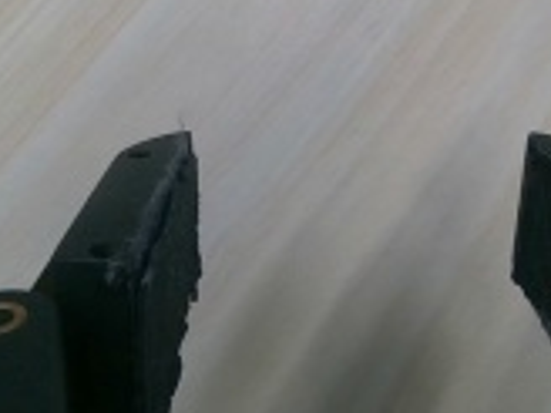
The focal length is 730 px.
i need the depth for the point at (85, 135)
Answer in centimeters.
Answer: 14.2
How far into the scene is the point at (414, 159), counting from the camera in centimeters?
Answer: 13.8
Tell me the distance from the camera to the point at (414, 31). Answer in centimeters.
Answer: 14.6
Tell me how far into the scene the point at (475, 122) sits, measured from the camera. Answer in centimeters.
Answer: 13.9
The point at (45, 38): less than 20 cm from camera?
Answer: Yep
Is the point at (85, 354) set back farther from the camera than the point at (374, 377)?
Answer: Nope
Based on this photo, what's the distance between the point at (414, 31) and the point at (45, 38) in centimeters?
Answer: 7.6
